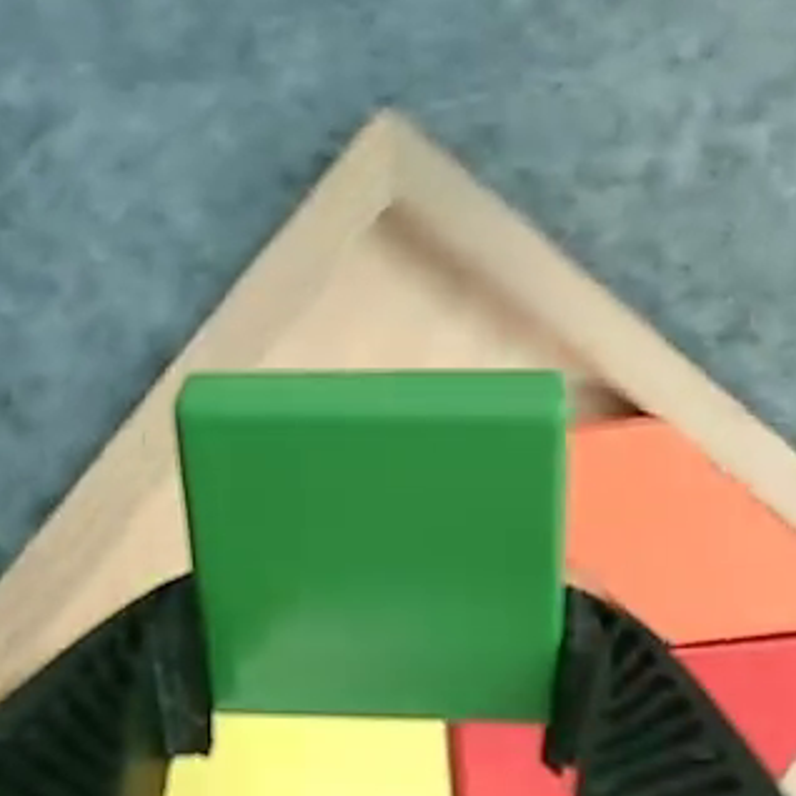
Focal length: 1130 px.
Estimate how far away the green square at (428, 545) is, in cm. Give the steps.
Actual span ≈ 3.5 cm
Edges: (191, 545), (561, 545)
Span in pixels = 561 − 191 = 370 px
Distance = focal length × actual span ÷ span in pixels = 1130 × 3.5 ÷ 370 = 10.7 cm
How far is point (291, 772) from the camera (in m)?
0.17
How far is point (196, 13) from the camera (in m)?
0.17
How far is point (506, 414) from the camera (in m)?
0.10
